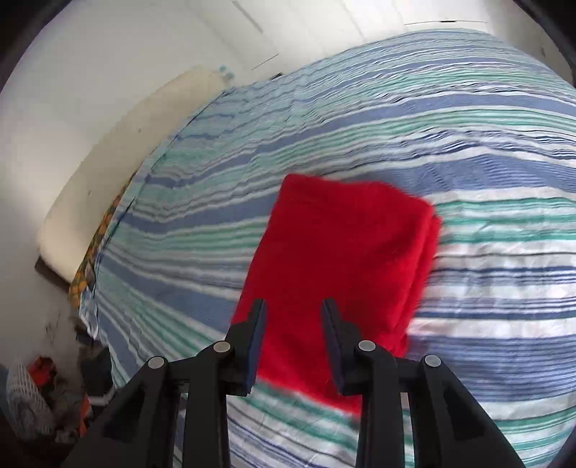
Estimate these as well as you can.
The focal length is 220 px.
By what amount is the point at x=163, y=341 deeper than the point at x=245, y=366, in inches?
10.8 inches behind.

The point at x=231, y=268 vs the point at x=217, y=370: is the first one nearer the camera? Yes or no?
no

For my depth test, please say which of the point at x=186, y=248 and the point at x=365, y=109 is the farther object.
The point at x=186, y=248 is the farther one.

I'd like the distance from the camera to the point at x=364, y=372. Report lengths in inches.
It's about 2.7 inches away.

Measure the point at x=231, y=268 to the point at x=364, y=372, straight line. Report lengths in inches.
Close to 12.0 inches.

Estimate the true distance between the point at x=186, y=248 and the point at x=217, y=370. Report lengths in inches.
Just about 19.2 inches.

